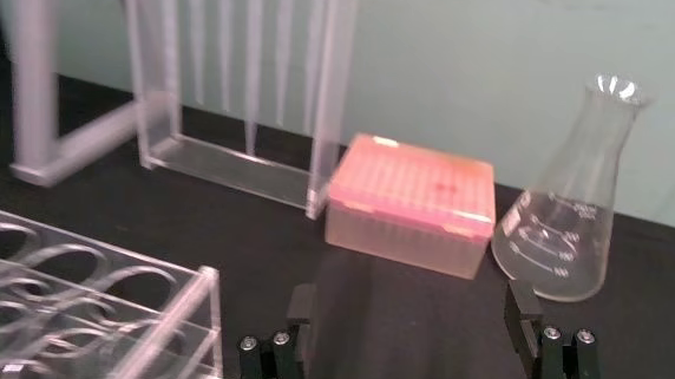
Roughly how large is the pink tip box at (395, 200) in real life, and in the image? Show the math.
Real size ≈ 11.4 cm
Endpoints: (330, 184), (494, 225)
Size in pixels = sqrt((494 - 330)^2 + (225 - 184)^2) = 169 px
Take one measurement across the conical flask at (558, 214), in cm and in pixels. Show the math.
Real size ≈ 14.9 cm
Endpoints: (540, 294), (591, 80)
Size in pixels = sqrt((591 - 540)^2 + (294 - 80)^2) = 220 px
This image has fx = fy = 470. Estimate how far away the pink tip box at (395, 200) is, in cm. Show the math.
Depth = focal length * real size / size in pixels = 470 * 11.4 / 169 = 31.7 cm
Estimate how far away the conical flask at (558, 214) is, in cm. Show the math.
Depth = focal length * real size / size in pixels = 470 * 14.9 / 220 = 31.8 cm
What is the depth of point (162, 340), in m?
0.168
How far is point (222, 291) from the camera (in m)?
0.292
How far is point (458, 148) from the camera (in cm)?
78.6
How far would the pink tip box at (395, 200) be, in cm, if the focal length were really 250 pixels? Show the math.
Depth = focal length * real size / size in pixels = 250 * 11.4 / 169 = 16.9 cm
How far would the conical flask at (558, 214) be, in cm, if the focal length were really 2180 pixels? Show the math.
Depth = focal length * real size / size in pixels = 2180 * 14.9 / 220 = 147.6 cm
